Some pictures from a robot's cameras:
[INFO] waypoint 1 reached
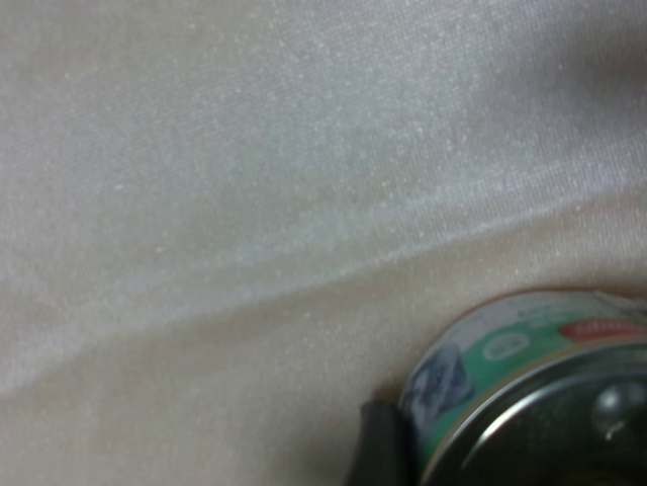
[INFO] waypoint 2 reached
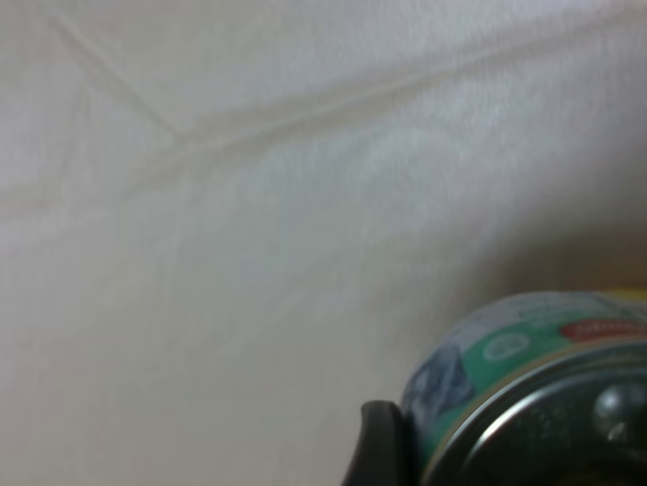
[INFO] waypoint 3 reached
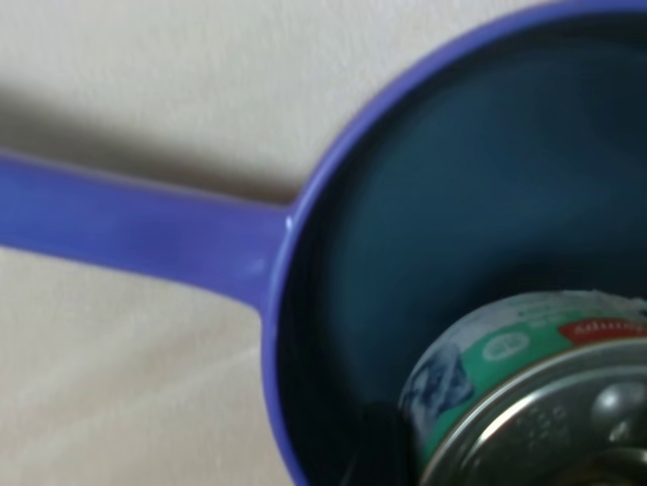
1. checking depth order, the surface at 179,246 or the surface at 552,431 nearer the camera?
surface at 552,431
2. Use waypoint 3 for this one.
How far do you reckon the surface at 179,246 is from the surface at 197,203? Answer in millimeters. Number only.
10
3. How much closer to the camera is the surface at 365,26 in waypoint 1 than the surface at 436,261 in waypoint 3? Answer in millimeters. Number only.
56
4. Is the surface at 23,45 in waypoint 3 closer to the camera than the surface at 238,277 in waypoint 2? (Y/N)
Y.
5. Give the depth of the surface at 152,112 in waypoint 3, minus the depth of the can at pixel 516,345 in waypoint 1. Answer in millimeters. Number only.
50
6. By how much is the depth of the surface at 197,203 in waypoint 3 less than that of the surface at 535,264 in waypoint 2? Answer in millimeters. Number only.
125
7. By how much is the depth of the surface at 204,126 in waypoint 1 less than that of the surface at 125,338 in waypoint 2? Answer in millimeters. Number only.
138
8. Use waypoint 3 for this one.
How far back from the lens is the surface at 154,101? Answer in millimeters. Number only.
157
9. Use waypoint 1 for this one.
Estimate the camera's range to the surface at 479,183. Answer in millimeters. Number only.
126
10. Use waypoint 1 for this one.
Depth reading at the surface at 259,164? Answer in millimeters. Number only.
124
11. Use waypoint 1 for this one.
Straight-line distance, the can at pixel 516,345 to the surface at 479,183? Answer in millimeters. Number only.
35
